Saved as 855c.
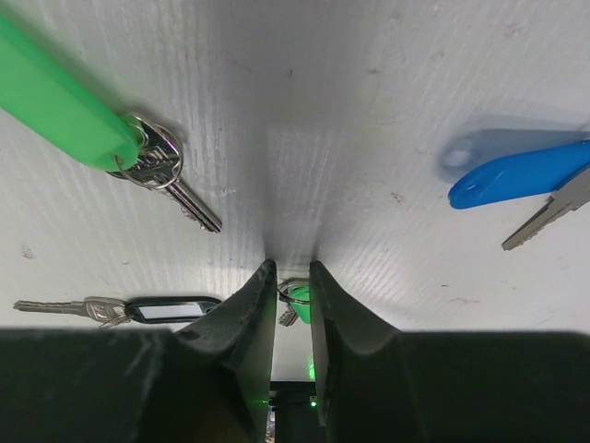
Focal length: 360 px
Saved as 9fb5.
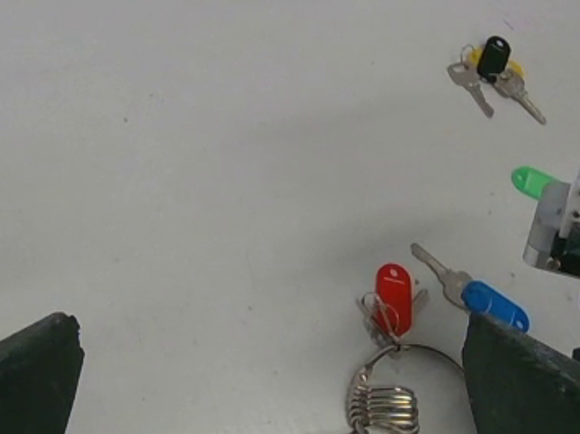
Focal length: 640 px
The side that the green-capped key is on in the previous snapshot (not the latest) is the left.
